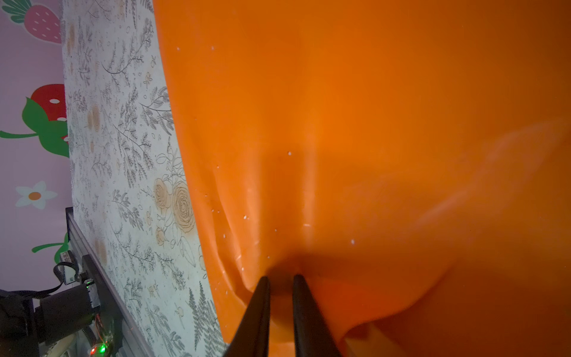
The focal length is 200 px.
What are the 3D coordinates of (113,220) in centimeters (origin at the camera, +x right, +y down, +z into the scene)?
(-23.6, 6.1, 28.0)

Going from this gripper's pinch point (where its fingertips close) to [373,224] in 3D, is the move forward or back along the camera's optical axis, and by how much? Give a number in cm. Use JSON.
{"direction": "back", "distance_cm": 2.2}

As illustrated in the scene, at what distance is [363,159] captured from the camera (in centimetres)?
7.0

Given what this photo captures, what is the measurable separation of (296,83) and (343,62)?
0.059ft

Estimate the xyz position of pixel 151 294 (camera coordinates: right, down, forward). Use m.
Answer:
(-0.141, 0.122, 0.217)

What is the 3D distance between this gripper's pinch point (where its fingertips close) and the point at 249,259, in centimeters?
2.2

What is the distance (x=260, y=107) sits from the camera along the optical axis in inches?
3.37

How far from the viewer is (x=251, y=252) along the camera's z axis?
10.4cm

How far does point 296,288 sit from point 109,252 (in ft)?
1.168

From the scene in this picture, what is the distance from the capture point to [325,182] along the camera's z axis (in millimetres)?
79

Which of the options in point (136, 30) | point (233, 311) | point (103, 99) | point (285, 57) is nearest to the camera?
point (285, 57)

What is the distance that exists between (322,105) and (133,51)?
22.7 cm

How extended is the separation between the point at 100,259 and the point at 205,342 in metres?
0.319

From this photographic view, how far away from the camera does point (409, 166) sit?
0.063m

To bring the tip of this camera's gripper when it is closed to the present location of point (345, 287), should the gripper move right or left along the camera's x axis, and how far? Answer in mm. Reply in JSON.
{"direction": "right", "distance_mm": 27}

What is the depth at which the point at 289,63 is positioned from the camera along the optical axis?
0.250 feet

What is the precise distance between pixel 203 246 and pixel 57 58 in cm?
64.0

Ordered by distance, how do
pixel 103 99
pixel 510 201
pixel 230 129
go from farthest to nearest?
pixel 103 99, pixel 230 129, pixel 510 201

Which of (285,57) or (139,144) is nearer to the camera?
(285,57)

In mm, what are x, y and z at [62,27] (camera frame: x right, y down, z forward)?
(-439, -273, 399)

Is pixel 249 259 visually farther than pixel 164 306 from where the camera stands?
No

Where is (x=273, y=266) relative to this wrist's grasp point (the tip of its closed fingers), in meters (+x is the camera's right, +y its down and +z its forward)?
(-0.003, -0.009, 0.002)

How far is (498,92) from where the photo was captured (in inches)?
2.00

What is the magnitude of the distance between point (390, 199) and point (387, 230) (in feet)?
0.035

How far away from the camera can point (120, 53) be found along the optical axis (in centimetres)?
22.2

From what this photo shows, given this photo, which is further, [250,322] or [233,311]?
[233,311]

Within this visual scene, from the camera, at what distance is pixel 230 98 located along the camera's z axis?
9.5cm
